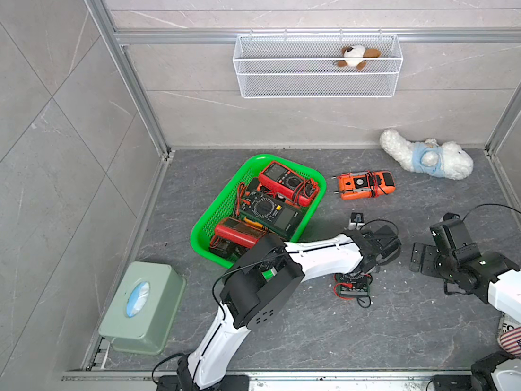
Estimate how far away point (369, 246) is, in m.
0.70
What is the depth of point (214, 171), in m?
1.17
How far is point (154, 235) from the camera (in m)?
1.01
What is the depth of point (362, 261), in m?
0.67
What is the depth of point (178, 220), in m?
1.05
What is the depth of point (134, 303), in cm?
79.7
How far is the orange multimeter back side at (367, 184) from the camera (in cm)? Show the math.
Real span ≈ 18.4 cm
Edges: (338, 188), (396, 181)
Span in the image = √((396 − 338)² + (188 − 181)²) = 58 px
Focal length ≈ 340 px
Depth = focal length × real span ÷ span in the image = 340 × 18.4 ÷ 58 = 107.9 cm
